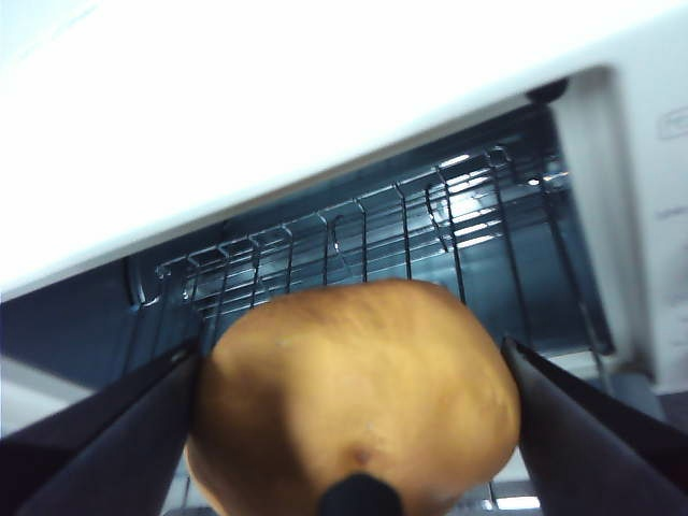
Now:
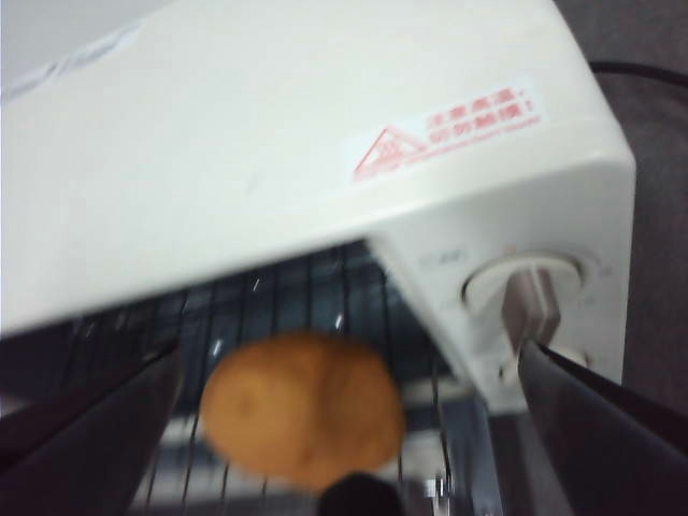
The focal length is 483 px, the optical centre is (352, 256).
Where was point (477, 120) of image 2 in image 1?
out of view
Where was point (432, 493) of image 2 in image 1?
hidden
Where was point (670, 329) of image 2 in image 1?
out of view
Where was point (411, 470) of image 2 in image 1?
hidden
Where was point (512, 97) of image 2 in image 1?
out of view
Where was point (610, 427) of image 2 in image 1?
on the gripper
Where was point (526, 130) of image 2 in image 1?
out of view
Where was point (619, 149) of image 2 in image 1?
out of view
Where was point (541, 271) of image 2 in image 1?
out of view
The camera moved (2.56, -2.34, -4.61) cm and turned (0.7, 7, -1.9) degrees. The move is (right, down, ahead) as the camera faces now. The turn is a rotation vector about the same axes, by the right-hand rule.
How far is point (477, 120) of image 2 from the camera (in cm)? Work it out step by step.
Match in image 1: out of view, so can't triangulate
Depth by eye ≈ 12.8 cm
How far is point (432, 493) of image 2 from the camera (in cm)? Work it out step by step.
Match in image 1: hidden, so can't triangulate
Depth by eye ≈ 27.5 cm
